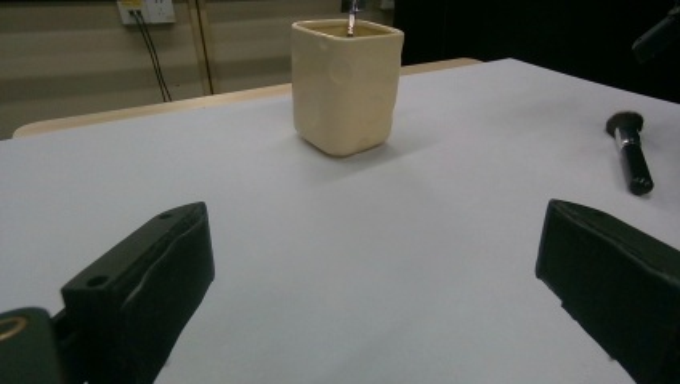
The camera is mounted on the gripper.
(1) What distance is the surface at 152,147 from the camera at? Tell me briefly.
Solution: The range from the camera to the surface at 152,147 is 0.334 metres.
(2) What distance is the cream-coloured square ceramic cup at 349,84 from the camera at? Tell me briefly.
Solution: The range from the camera to the cream-coloured square ceramic cup at 349,84 is 0.286 metres.
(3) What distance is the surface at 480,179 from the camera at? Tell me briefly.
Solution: The range from the camera to the surface at 480,179 is 0.313 metres.
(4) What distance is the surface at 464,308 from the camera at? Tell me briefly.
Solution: The range from the camera to the surface at 464,308 is 0.199 metres.
